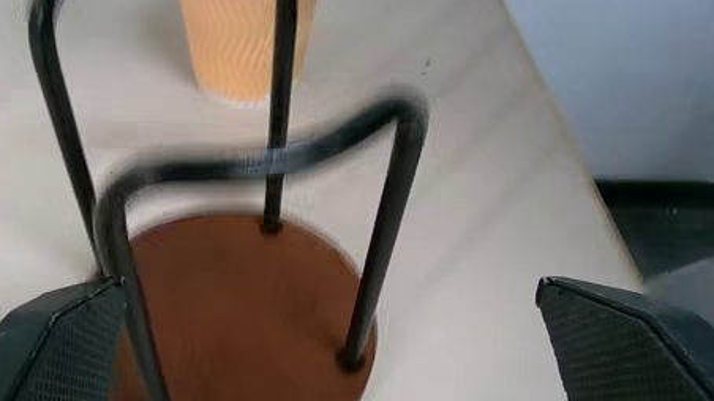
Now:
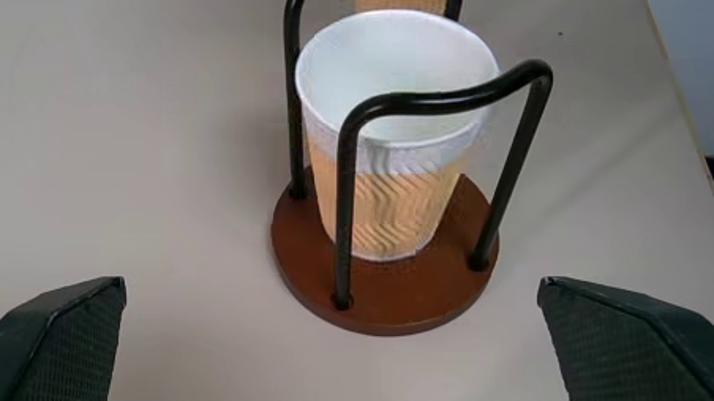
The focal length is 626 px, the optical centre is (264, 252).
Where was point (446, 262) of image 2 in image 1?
[308, 365]
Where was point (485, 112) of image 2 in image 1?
[333, 182]
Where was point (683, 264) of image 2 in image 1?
hidden
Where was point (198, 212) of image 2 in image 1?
out of view
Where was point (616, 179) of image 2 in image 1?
[503, 233]
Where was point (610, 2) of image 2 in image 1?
[472, 27]
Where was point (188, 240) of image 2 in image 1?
out of view
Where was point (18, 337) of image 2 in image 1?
on the gripper
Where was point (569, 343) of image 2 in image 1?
on the gripper
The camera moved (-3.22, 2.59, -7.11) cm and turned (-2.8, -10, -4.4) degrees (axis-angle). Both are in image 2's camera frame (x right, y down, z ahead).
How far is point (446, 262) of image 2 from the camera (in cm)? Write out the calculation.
Match in image 1: (308, 365)
Lens distortion: small
Corrected for the turn = (308, 365) rotated by (2.8, 10, 4.4) degrees = (412, 344)
Shift in y = 344 - 262 = 82 px
Pixels from centre = 344 - 252 = 92 px
Depth = (focal length * move down - pixels from centre * move ahead) / shift = (626 * 2.59 - 92 * (-7.11)) / 82 = (1621.34 - (-654.12)) / 82 = 2275.46 / 82 = 27.7 cm
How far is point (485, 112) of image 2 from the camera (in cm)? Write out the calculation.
Match in image 1: (333, 182)
Lens distortion: small
Corrected for the turn = (333, 182) rotated by (2.8, 10, 4.4) degrees = (454, 158)
Shift in y = 158 - 112 = 46 px
Pixels from centre = 158 - 252 = -94 px
Depth = (focal length * move down - pixels from centre * move ahead) / shift = (626 * 2.59 - (-94) * (-7.11)) / 46 = (1621.34 - 668.34) / 46 = 953 / 46 = 20.7 cm
